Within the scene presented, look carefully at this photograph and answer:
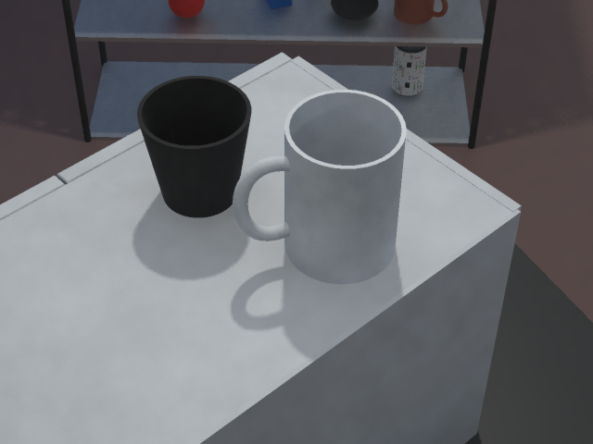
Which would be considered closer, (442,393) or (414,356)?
(414,356)

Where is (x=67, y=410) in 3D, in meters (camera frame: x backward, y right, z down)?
(-0.715, -0.140, 0.115)

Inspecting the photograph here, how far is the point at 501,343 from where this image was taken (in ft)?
3.627

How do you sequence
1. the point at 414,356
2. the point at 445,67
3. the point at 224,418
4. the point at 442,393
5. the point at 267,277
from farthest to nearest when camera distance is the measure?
the point at 445,67 → the point at 442,393 → the point at 414,356 → the point at 267,277 → the point at 224,418

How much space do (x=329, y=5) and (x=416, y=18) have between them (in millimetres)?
177

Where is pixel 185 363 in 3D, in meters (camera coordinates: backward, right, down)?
(-0.740, -0.070, 0.090)

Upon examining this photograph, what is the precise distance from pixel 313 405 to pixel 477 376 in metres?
0.227

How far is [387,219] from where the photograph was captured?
2.504 ft

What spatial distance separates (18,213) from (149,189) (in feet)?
0.309

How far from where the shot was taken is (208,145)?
773mm

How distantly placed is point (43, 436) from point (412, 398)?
0.304m

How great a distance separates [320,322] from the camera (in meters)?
0.765

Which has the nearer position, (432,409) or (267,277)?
(267,277)

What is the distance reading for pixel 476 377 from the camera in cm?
95.9

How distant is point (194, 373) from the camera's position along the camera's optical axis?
0.735 m

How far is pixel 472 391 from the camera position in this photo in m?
0.969

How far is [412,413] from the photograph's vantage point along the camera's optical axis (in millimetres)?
905
